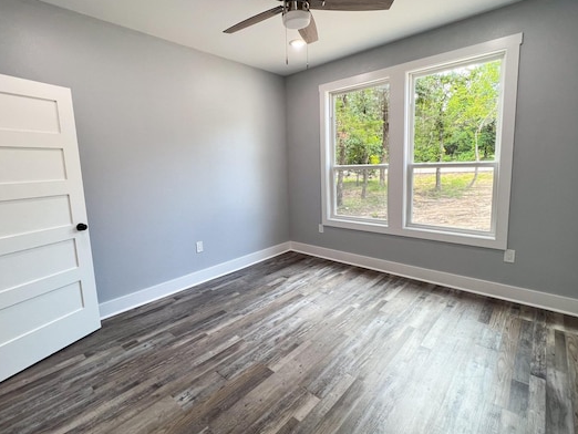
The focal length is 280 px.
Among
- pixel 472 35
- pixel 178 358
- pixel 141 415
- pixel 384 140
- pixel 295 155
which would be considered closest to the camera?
pixel 141 415

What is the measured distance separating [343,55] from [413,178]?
176 centimetres

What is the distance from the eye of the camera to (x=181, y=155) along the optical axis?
121 inches

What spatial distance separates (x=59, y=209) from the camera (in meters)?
2.15

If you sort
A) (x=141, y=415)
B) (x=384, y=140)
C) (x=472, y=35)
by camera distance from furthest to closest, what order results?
1. (x=384, y=140)
2. (x=472, y=35)
3. (x=141, y=415)

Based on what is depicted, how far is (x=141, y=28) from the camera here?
2.57 m

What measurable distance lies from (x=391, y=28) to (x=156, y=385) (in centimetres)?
364

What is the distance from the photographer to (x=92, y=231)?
8.19 feet

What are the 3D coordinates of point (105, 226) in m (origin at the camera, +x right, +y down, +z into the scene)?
(-1.71, 0.08, 2.58)

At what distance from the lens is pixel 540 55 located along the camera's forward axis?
94.3 inches

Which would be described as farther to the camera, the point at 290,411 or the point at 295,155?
the point at 295,155

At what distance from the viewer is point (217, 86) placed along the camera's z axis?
3343 mm

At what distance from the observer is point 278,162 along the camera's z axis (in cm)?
428

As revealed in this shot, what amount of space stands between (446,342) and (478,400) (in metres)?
0.53

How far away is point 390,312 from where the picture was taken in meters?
2.65

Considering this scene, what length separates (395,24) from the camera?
2717mm

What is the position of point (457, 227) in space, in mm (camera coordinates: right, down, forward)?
(1808, 100, 3116)

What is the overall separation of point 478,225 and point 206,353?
9.37 feet

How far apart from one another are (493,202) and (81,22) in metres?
4.10

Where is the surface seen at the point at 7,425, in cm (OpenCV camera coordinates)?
(-156, 115, 157)

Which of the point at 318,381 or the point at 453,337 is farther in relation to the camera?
the point at 453,337

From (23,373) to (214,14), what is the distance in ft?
10.3
